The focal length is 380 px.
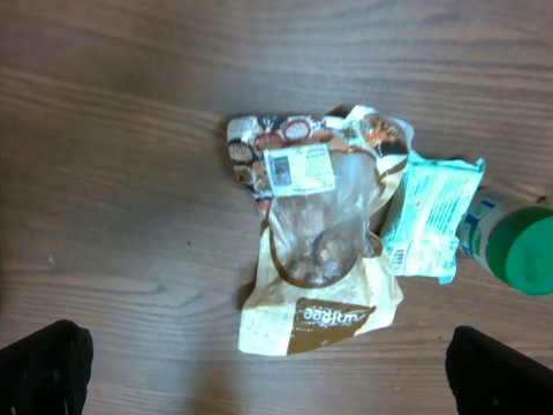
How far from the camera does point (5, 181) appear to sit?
30.6 cm

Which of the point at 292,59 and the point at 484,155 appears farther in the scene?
the point at 484,155

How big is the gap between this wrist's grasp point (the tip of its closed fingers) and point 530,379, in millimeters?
56

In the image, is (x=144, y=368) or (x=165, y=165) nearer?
(x=165, y=165)

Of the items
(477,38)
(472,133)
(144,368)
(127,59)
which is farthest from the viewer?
(144,368)

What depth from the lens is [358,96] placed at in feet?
1.042

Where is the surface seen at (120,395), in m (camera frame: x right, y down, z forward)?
(-0.160, 0.193, 0.378)

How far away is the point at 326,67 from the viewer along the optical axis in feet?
1.010

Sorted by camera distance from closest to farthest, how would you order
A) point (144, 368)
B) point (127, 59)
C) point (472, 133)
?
point (127, 59) < point (472, 133) < point (144, 368)

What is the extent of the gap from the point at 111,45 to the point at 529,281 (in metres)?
0.371

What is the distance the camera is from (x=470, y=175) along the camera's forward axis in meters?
0.310

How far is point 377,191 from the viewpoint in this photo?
1.011 ft

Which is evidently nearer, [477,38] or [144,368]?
[477,38]

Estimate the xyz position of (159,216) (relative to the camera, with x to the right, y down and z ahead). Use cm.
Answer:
(-10.3, 0.8, 32.8)

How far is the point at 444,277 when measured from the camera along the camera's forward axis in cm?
35.7

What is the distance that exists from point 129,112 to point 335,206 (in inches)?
7.23

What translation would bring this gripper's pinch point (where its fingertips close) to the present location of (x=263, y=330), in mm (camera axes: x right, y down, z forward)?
(-9, 73, 232)

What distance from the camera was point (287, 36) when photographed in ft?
0.977

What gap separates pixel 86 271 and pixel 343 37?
301 mm

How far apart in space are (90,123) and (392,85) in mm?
252

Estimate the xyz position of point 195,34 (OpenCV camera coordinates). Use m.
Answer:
(-0.063, -0.135, 0.290)

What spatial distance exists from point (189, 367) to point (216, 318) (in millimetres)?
62

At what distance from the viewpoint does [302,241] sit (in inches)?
12.96

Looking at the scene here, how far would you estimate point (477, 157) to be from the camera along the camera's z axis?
345mm

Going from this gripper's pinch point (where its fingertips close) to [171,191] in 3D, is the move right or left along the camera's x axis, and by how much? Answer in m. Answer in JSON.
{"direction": "left", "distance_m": 0.089}

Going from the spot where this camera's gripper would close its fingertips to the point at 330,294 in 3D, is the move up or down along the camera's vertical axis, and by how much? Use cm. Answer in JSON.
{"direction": "down", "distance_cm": 4.0}

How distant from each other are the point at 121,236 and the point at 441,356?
13.98 inches
